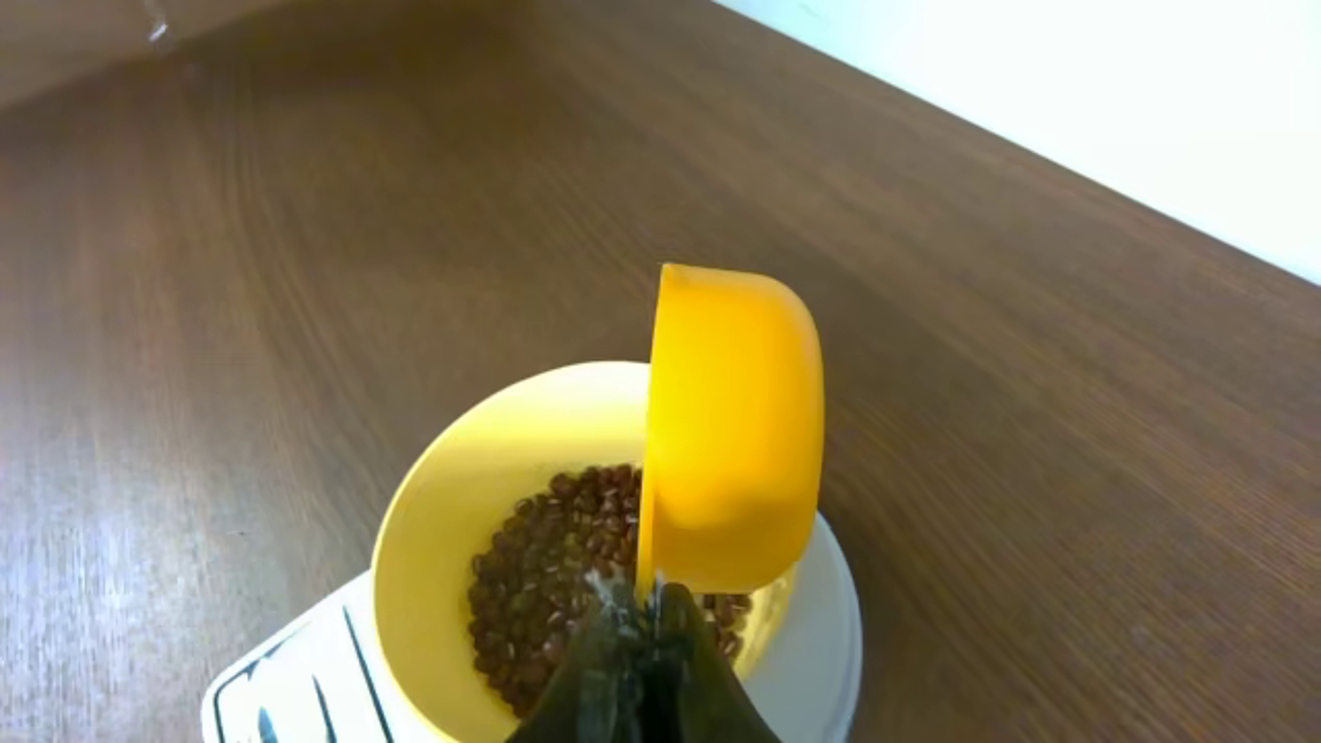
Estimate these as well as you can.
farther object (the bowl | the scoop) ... the bowl
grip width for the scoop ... 3 centimetres
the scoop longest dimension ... 6 centimetres
